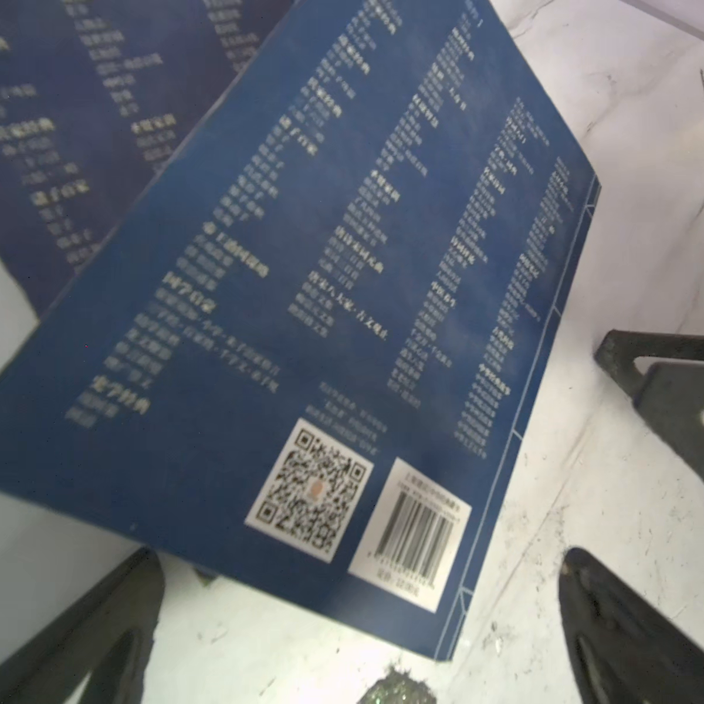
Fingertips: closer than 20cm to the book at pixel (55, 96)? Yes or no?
yes
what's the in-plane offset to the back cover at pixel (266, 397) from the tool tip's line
left by 2.3cm / up by 3.4cm
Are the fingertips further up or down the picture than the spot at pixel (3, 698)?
up
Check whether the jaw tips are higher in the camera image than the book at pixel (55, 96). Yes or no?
no
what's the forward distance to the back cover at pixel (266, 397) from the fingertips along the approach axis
2.1cm
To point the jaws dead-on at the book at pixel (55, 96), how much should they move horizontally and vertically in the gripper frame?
left by 6.9cm / up by 9.5cm
